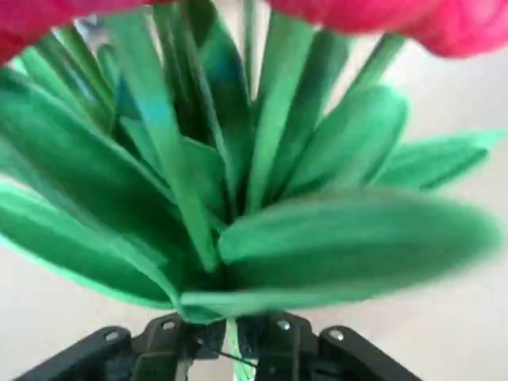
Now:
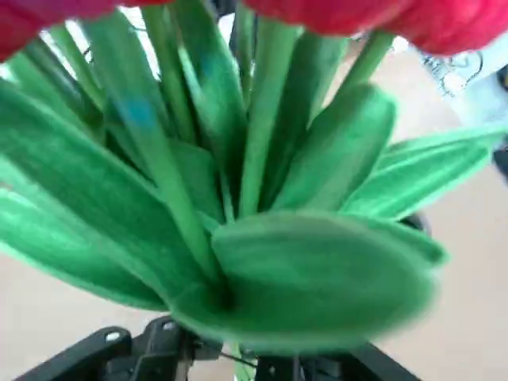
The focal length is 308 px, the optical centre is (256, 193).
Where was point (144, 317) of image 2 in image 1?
[62, 304]
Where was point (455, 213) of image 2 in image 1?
[468, 187]
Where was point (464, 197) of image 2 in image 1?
[487, 165]
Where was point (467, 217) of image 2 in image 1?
[483, 192]
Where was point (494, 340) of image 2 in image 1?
[478, 338]
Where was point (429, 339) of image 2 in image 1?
[399, 335]
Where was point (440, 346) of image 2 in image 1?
[411, 342]
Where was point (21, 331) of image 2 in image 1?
out of view
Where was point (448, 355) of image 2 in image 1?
[417, 352]
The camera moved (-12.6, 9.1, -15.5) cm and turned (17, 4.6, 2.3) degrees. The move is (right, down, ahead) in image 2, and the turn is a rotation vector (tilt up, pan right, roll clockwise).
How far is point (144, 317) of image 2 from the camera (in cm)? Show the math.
Match in image 1: (62, 304)
Lens distortion: small
With the camera's turn undone = (62, 304) rotated by (-17, -4.6, -2.3) degrees = (-8, 447)
Shift in x = -8 - 144 = -152 px
Pixels from centre = -8 - 256 = -264 px
Depth = (focal length * move right - pixels from centre * move ahead) / shift = (308 * (-12.6) - (-264) * (-15.5)) / (-152) = (-3880.8 - 4092) / (-152) = -7972.8 / (-152) = 52.5 cm
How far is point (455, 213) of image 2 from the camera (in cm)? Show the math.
Match in image 1: (468, 187)
Lens distortion: small
With the camera's turn undone = (468, 187) rotated by (-17, -4.6, -2.3) degrees = (441, 270)
Shift in y = 270 - 213 = 57 px
Pixels from centre = 270 - 193 = 77 px
Depth = (focal length * move down - pixels from centre * move ahead) / shift = (308 * 9.1 - 77 * (-15.5)) / 57 = (2802.8 - (-1193.5)) / 57 = 3996.3 / 57 = 70.1 cm
